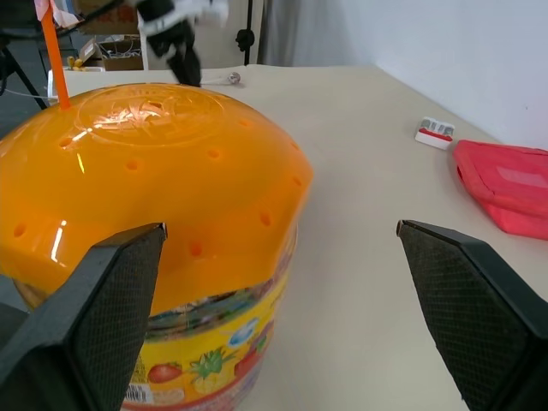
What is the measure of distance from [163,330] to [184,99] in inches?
3.77

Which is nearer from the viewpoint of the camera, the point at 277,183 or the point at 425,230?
the point at 425,230

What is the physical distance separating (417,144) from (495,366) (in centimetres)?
58.9

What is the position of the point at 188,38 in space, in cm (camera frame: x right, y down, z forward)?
(-8.4, -17.5, 35.9)

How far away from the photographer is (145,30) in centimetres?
33.7

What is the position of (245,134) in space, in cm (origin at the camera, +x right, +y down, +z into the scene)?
(-0.9, -2.8, 14.2)

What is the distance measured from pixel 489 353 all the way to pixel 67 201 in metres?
0.119

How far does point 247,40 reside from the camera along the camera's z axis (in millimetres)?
1120

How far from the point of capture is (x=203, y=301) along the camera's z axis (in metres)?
0.125

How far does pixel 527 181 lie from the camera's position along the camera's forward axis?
1.622ft

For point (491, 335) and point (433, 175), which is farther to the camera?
point (433, 175)

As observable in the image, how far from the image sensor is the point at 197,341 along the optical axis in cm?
13.9

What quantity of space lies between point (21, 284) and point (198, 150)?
0.243 feet

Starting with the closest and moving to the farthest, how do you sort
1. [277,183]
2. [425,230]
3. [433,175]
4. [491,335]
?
[491,335] → [425,230] → [277,183] → [433,175]

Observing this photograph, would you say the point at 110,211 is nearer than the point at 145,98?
Yes

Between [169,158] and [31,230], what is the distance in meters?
0.048

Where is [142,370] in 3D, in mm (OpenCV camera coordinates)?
(-54, 72, 143)

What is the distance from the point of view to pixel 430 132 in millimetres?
597

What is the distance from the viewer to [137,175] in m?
0.112

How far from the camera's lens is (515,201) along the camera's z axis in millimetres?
440

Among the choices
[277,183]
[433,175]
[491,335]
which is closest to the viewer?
[491,335]

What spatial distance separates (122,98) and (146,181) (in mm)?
54

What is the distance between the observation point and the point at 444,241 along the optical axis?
3.16 inches
